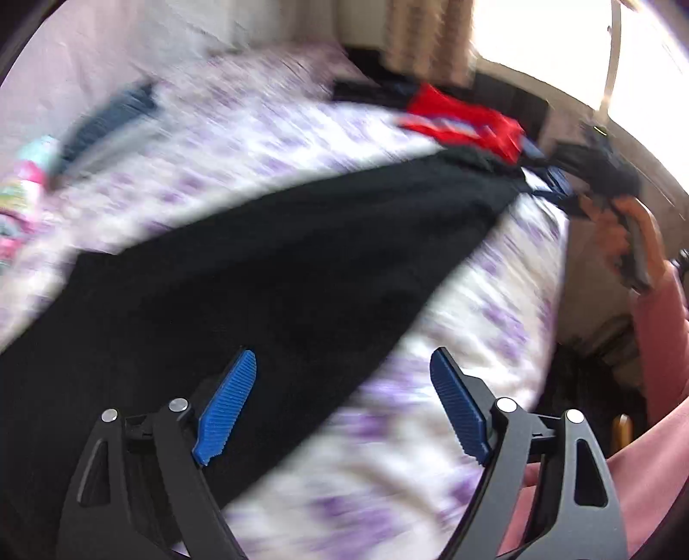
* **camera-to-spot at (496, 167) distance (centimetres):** 32.0
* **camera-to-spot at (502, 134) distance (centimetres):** 35.5
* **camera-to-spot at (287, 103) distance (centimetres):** 50.2
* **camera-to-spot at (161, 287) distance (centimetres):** 15.1
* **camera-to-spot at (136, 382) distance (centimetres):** 10.9
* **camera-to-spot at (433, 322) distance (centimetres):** 15.7
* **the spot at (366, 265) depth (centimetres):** 17.7
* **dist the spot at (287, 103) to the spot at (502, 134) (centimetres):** 46.4
